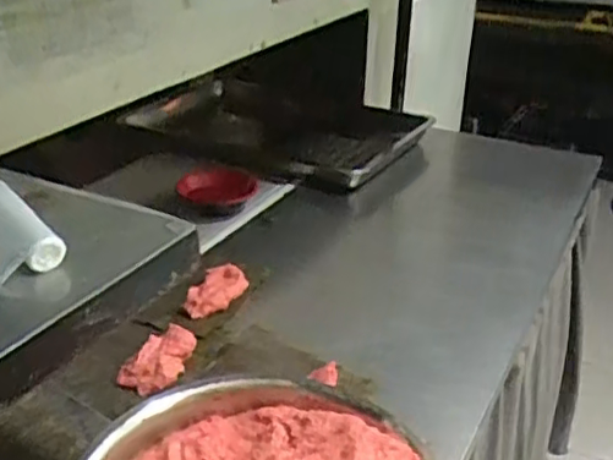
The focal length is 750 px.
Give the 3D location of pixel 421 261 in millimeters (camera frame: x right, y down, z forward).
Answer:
(183, 50, 1210)

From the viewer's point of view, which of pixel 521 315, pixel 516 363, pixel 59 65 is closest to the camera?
pixel 59 65

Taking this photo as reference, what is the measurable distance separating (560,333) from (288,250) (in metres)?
0.569

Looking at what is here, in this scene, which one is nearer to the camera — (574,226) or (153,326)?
(153,326)

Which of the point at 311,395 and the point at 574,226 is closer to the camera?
the point at 311,395

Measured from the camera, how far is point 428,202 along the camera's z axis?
1.230 meters

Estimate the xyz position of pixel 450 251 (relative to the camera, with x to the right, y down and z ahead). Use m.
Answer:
(0.221, 0.033, 1.163)

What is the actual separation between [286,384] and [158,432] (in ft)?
0.400

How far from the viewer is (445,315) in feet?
4.293

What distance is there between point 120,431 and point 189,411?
7.3 cm

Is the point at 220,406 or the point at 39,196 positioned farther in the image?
the point at 220,406

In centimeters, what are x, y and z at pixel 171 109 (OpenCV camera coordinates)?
(-30.3, -27.2, 169.5)

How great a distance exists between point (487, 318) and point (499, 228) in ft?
0.527

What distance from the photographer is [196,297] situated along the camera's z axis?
1004 millimetres

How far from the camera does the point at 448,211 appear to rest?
1207 millimetres

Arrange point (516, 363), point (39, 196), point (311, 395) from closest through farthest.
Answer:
point (39, 196) < point (311, 395) < point (516, 363)

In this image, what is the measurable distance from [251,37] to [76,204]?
2.292ft

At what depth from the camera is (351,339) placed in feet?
4.400

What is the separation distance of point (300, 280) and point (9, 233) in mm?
781

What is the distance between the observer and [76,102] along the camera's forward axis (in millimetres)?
947

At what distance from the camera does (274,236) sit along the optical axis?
52.84 inches

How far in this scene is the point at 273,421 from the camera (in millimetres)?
673

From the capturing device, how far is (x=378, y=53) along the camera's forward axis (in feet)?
5.375
